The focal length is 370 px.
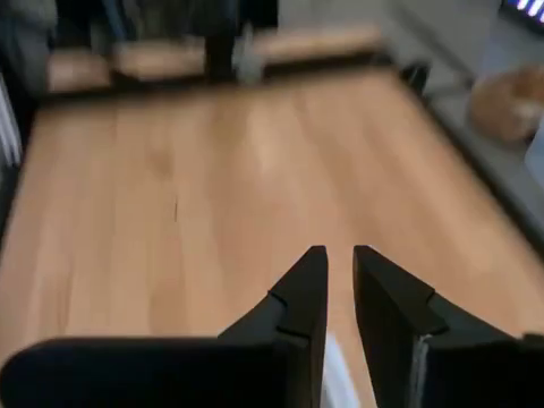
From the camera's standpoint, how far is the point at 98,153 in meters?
0.66

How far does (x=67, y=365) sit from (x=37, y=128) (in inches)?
31.10

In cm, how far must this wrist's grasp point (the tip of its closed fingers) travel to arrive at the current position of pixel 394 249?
42.9

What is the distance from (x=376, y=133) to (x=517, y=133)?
5.158ft

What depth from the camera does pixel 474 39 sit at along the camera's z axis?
8.678ft

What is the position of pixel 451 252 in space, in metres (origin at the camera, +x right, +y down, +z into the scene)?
(0.251, 0.067, 0.498)

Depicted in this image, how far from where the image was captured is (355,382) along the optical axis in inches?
15.78

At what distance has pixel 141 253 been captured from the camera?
1.713ft

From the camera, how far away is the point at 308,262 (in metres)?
0.09

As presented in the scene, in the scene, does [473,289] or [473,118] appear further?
[473,118]

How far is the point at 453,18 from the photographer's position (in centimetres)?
286.1

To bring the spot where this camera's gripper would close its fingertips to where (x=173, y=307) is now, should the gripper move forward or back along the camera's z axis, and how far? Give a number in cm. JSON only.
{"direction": "forward", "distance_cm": 36.2}

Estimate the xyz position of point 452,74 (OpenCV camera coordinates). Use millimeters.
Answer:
(1198, -861, 2354)

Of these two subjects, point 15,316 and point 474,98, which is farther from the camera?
point 474,98

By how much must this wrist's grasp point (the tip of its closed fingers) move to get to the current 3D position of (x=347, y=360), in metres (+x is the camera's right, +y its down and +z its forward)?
(0.065, 0.160, 0.309)

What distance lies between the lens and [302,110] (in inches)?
28.14

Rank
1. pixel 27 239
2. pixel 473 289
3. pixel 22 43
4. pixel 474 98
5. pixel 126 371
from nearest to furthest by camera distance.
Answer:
pixel 126 371
pixel 473 289
pixel 27 239
pixel 22 43
pixel 474 98

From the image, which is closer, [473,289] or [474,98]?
[473,289]

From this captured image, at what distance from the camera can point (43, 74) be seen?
0.76 metres

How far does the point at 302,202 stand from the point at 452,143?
1.001 ft

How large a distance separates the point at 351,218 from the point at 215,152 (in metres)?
0.26

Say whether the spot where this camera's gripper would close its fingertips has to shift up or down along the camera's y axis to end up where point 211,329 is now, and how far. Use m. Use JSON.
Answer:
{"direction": "down", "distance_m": 0.130}

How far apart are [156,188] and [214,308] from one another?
0.749ft

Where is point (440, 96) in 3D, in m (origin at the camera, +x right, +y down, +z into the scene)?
(1.036, -0.659, 2.195)

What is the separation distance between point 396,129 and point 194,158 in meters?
0.36

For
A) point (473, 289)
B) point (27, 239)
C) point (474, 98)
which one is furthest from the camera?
point (474, 98)

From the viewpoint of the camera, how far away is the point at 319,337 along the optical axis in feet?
0.23
